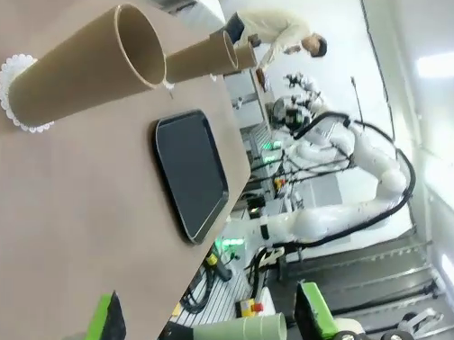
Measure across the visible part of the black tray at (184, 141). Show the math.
True span ~ 26.1 cm
Opposite edges: (175, 116), (209, 227)
Apparent span = sqrt((209 - 175)**2 + (227 - 116)**2) = 116 px
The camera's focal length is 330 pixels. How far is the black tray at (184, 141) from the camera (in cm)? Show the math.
Depth = focal length * true span / apparent span = 330 * 26.1 / 116 = 74.2 cm
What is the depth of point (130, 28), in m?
0.29
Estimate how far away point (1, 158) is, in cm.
27.1
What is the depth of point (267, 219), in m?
1.12
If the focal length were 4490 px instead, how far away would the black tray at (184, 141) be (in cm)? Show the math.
Depth = focal length * true span / apparent span = 4490 * 26.1 / 116 = 1010.2 cm
